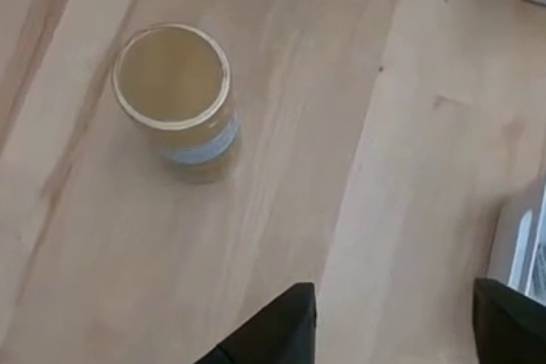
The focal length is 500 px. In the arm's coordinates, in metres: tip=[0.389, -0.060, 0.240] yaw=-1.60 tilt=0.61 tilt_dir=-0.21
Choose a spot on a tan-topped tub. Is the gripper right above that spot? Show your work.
Tan-topped tub: pixel (175, 90)
Going straight down, the gripper lands at: (314, 329)
Error right in the image ≈ -0.079 m
Error up in the image ≈ 0.115 m
Image right, in the arm's axes = (cos(yaw), sin(yaw)) = (cos(-1.60), sin(-1.60)) = (-0.029, -1.000)
Image up, in the arm's axes = (-sin(yaw), cos(yaw)) = (1.000, -0.029)
Move = error right * image right + error up * image up = -0.079 * (-0.029, -1.000) + 0.115 * (1.000, -0.029) = (0.117, 0.076) m
New position = tip + move = (0.389, -0.060) + (0.117, 0.076) = (0.506, 0.016) m
Distance to move = sqrt(0.117^2 + 0.076^2) = 0.140 m
Lined up (within 0.02 m)? 0.140 >= 0.02, so no
